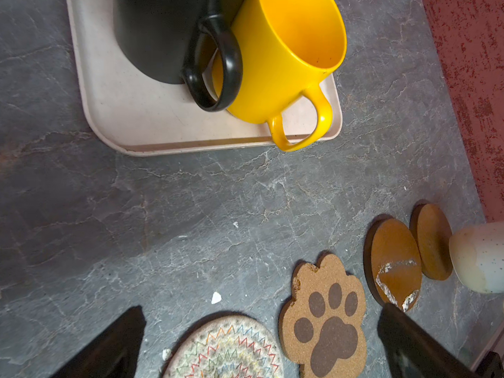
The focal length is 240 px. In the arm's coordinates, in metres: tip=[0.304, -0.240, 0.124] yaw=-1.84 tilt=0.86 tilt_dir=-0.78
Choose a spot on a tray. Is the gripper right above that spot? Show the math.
Tray: pixel (145, 116)
Spot straight below the gripper: (186, 284)
Gap right in the picture ≈ -0.044 m
Gap up in the picture ≈ 0.124 m
Picture right, in the arm's axes = (cos(yaw), sin(yaw)) = (cos(-1.84), sin(-1.84)) = (-0.266, -0.964)
Picture up, in the arm's axes = (-sin(yaw), cos(yaw)) = (0.964, -0.266)
Move = gap right · picture right + gap up · picture up = -0.044 · (-0.266, -0.964) + 0.124 · (0.964, -0.266) = (0.131, 0.009) m
Target = tip + move = (0.304, -0.240) + (0.131, 0.009) = (0.435, -0.231) m
Length of the move = √(0.131² + 0.009²) = 0.131 m
Lined up (within 0.02 m)? 0.131 ≥ 0.02, so no
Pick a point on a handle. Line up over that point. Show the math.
Handle: pixel (312, 93)
Spot straight below the gripper: (186, 284)
Gap right in the picture ≈ 0.060 m
Gap up in the picture ≈ 0.132 m
Picture right, in the arm's axes = (cos(yaw), sin(yaw)) = (cos(-1.84), sin(-1.84)) = (-0.266, -0.964)
Picture up, in the arm's axes = (-sin(yaw), cos(yaw)) = (0.964, -0.266)
Move = gap right · picture right + gap up · picture up = 0.060 · (-0.266, -0.964) + 0.132 · (0.964, -0.266) = (0.111, -0.093) m
Target = tip + move = (0.304, -0.240) + (0.111, -0.093) = (0.415, -0.333) m
Length of the move = √(0.111² + (-0.093)²) = 0.145 m
Lined up before moving (within 0.02 m)? 0.145 ≥ 0.02, so no
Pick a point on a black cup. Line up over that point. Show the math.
Black cup: pixel (175, 10)
Spot straight below the gripper: (186, 284)
Gap right in the picture ≈ -0.038 m
Gap up in the picture ≈ 0.154 m
Picture right, in the arm's axes = (cos(yaw), sin(yaw)) = (cos(-1.84), sin(-1.84)) = (-0.266, -0.964)
Picture up, in the arm's axes = (-sin(yaw), cos(yaw)) = (0.964, -0.266)
Move = gap right · picture right + gap up · picture up = -0.038 · (-0.266, -0.964) + 0.154 · (0.964, -0.266) = (0.159, -0.004) m
Target = tip + move = (0.304, -0.240) + (0.159, -0.004) = (0.463, -0.244) m
Length of the move = √(0.159² + (-0.004)²) = 0.159 m
Lined up before moving (within 0.02 m)? 0.159 ≥ 0.02, so no
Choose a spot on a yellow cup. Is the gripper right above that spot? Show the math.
Yellow cup: pixel (288, 9)
Spot straight below the gripper: (186, 284)
Gap right in the picture ≈ 0.047 m
Gap up in the picture ≈ 0.205 m
Picture right, in the arm's axes = (cos(yaw), sin(yaw)) = (cos(-1.84), sin(-1.84)) = (-0.266, -0.964)
Picture up, in the arm's axes = (-sin(yaw), cos(yaw)) = (0.964, -0.266)
Move = gap right · picture right + gap up · picture up = 0.047 · (-0.266, -0.964) + 0.205 · (0.964, -0.266) = (0.185, -0.100) m
Target = tip + move = (0.304, -0.240) + (0.185, -0.100) = (0.489, -0.340) m
Length of the move = √(0.185² + (-0.100)²) = 0.210 m
Lined up (within 0.02 m)? 0.210 ≥ 0.02, so no
